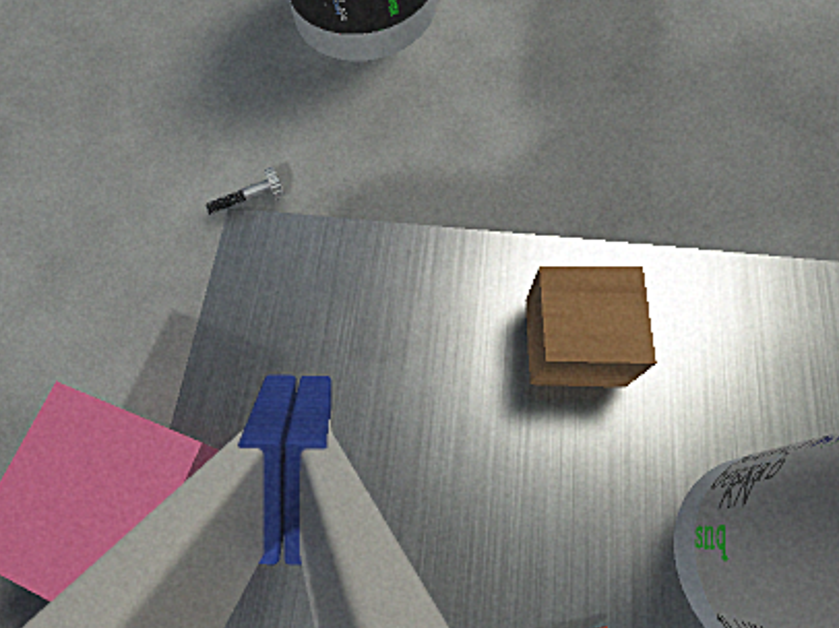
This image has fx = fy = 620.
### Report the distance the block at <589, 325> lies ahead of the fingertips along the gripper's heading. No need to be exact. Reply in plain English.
Around 3 cm forward.

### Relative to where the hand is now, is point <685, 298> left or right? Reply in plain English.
Confirmed: right.

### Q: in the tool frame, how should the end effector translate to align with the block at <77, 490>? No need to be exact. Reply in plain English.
About 6 cm left and 2 cm down.

